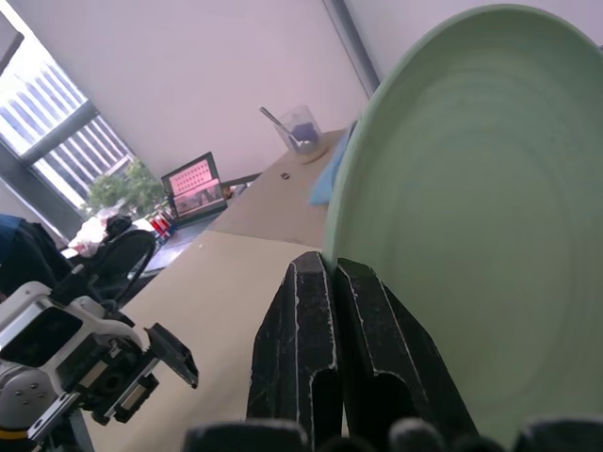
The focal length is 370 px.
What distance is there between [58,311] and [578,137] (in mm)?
297

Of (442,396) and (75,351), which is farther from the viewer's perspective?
(75,351)

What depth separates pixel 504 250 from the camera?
0.148 m

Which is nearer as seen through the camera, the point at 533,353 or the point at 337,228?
the point at 337,228

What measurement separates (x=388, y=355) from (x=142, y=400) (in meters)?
0.262

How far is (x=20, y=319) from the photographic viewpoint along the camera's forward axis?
22.3 centimetres

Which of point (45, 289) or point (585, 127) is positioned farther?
point (45, 289)

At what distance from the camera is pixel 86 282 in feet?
0.833

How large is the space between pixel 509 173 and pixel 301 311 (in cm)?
12.4

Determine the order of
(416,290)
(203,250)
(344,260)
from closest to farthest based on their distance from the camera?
(344,260) < (416,290) < (203,250)

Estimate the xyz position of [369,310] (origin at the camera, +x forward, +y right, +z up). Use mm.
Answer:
(70, 14, -16)

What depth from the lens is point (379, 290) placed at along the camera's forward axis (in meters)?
0.075

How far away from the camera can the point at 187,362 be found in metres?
0.233

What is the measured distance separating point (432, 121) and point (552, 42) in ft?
0.183

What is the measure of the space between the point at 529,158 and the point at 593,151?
0.113ft

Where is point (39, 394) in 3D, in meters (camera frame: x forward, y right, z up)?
(0.304, -0.209, -0.139)

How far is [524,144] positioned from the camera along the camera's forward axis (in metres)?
0.153

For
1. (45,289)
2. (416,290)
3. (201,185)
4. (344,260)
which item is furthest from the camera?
(201,185)

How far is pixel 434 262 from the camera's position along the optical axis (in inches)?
5.11

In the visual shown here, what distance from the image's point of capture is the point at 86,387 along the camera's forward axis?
0.802 feet

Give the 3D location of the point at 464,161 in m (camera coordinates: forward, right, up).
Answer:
(0.139, 0.065, 0.024)

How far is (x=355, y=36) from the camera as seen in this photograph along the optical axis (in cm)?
95.0
